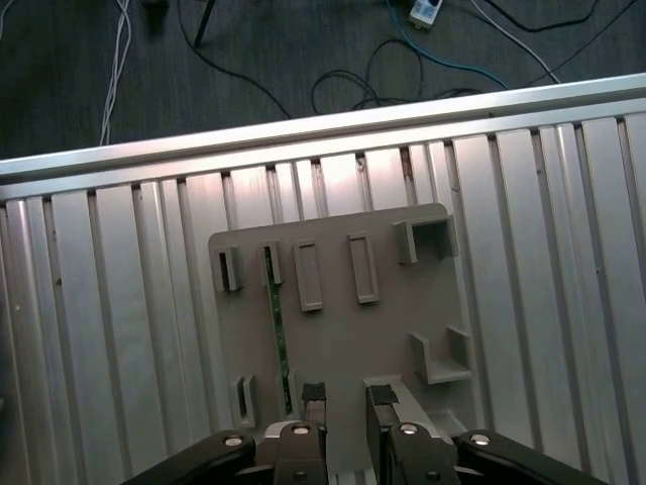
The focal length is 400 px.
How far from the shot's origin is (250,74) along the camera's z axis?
118.9cm

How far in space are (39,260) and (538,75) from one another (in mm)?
1363

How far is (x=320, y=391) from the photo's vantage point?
146 millimetres

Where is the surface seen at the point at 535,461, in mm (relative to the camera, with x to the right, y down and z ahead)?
(54, 54, 100)

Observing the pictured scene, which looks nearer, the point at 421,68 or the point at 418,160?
the point at 418,160

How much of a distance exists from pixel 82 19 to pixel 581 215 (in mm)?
1434

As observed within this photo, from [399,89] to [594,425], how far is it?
1.06 m

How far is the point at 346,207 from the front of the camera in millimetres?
350

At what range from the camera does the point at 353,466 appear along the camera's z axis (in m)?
0.34

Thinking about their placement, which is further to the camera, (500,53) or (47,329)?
(500,53)

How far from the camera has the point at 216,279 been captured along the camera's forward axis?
0.32m

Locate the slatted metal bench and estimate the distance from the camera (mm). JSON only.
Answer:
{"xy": [122, 334], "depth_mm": 344}

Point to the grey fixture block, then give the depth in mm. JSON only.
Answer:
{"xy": [394, 334], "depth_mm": 340}

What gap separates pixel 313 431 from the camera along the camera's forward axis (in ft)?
0.36

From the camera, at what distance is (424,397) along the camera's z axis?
0.34 metres

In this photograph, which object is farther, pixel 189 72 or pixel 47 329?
pixel 189 72

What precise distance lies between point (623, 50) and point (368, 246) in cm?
140.3

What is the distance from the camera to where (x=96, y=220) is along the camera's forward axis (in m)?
0.35

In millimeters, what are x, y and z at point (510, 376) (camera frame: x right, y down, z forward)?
(165, 112, 347)
